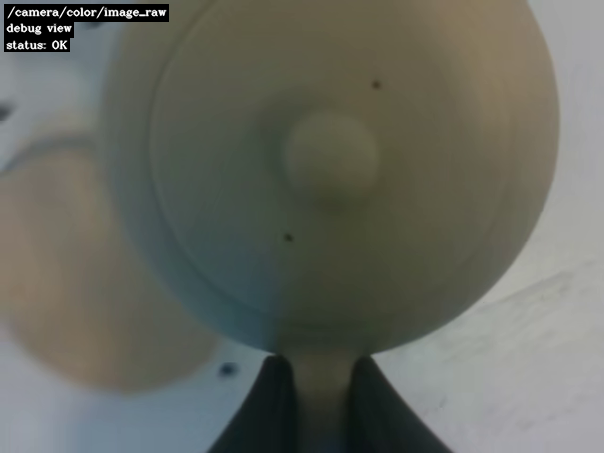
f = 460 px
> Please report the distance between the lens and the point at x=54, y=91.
roughly 19.9cm
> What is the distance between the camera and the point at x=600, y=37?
roughly 16.7cm
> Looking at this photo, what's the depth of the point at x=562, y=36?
roughly 17.1cm
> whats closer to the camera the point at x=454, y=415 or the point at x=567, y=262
the point at x=567, y=262
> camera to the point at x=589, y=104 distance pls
roughly 17.5cm
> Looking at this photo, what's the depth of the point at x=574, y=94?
roughly 17.8cm
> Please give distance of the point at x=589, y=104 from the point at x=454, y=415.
roughly 15.8cm
